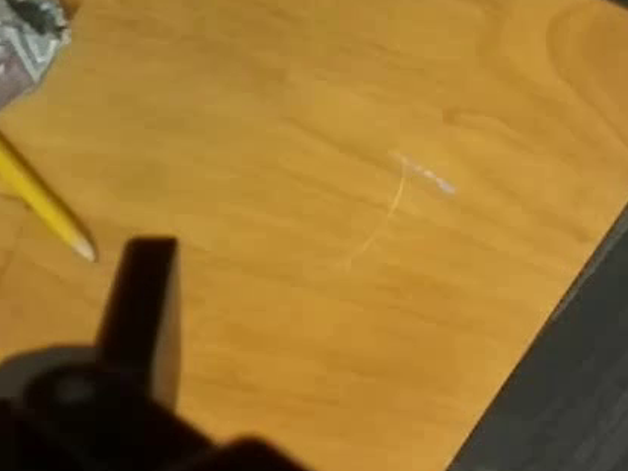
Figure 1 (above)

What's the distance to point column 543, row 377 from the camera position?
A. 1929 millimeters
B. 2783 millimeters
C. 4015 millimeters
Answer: A. 1929 millimeters
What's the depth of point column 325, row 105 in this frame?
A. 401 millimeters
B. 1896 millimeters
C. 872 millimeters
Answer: A. 401 millimeters
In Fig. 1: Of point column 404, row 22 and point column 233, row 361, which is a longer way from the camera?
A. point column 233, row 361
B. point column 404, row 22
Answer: A. point column 233, row 361
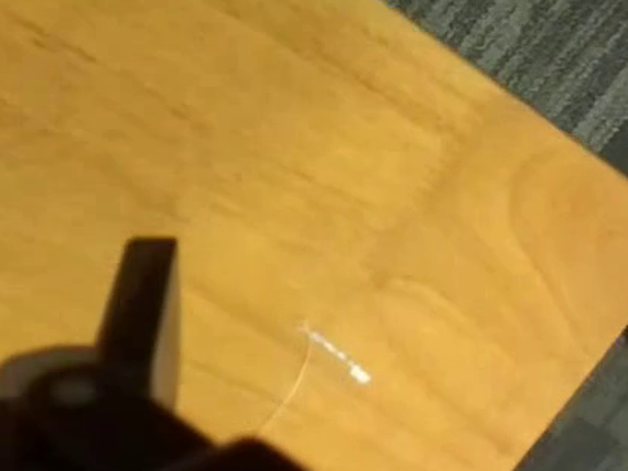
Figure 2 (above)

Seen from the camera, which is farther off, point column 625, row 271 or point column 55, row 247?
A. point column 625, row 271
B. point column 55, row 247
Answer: A. point column 625, row 271
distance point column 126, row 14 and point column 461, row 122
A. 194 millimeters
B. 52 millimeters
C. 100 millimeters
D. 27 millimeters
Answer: C. 100 millimeters
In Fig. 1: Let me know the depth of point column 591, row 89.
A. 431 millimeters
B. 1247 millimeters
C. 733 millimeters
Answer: A. 431 millimeters
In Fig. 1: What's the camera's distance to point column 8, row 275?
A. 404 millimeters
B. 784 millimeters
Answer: A. 404 millimeters
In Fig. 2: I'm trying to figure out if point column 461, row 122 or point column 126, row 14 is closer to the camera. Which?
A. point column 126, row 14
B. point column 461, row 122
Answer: A. point column 126, row 14
